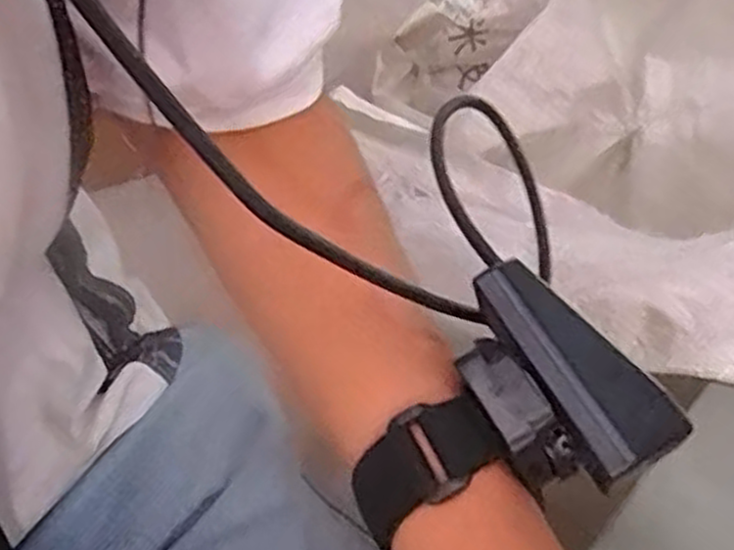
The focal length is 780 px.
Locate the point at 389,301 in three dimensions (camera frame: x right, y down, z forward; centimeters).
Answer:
(0.8, 0.9, 25.7)

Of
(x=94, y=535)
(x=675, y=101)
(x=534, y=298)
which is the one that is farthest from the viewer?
(x=675, y=101)

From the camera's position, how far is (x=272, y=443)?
367 millimetres

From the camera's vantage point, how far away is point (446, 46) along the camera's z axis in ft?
5.042

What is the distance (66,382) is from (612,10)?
45.3 centimetres

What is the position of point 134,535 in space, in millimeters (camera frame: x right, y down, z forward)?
(-99, 111, 333)

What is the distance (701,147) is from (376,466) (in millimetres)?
425

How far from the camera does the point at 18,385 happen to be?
303mm

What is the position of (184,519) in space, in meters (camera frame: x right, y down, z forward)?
(-0.080, 0.107, 0.343)

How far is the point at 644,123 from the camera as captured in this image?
22.89 inches

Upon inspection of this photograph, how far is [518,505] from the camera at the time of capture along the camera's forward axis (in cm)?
22.7

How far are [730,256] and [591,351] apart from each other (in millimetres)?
162

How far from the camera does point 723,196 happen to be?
559 millimetres

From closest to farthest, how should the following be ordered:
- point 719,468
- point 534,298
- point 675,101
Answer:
point 534,298, point 719,468, point 675,101

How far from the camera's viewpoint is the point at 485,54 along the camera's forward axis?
1515mm

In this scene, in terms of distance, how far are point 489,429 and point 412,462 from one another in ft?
0.079

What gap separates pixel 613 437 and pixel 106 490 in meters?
0.217

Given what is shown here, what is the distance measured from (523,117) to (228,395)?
0.309m

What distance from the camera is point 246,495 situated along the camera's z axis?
349mm

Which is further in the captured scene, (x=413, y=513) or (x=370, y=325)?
(x=370, y=325)

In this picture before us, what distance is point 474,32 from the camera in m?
1.512

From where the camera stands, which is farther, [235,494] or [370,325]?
[235,494]

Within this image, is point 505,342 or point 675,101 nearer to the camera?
point 505,342
